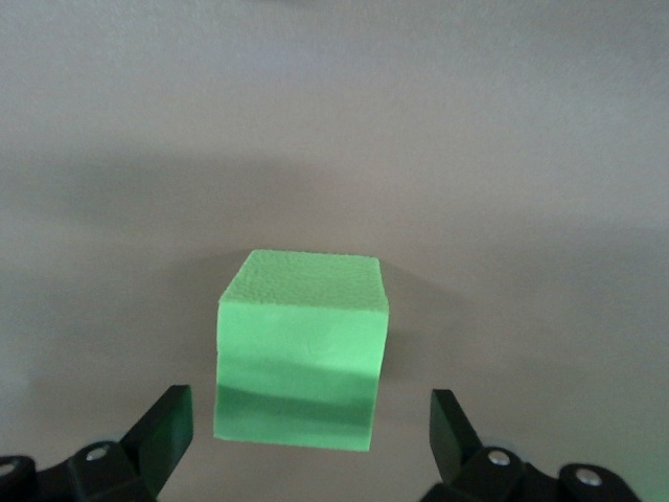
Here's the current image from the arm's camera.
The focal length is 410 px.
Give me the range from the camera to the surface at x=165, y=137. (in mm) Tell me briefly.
It's 175 millimetres away.

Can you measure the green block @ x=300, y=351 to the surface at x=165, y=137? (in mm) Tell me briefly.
Best guess: 112 millimetres.

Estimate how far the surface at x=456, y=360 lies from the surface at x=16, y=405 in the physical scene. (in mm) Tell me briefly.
About 246 millimetres apart.

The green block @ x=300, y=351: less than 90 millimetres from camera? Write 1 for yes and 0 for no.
0

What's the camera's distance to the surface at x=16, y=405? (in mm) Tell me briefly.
229 millimetres from the camera.

